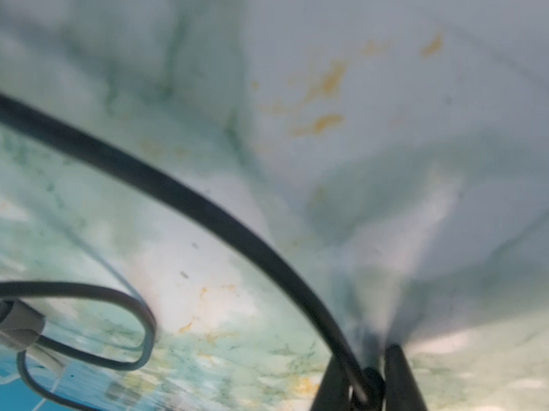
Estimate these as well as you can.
Between the point at column 222, row 10 and the point at column 2, row 136, the one that lies farther from the camera is the point at column 2, row 136.
Measured from the camera, the point at column 464, row 342 is 73mm away.
The point at column 93, row 188 sits 86mm from the camera.
The point at column 2, row 136 and the point at column 530, row 402 sit about 139mm from each other.
The distance of the point at column 68, row 171 from the point at column 222, row 10 is about 59mm.
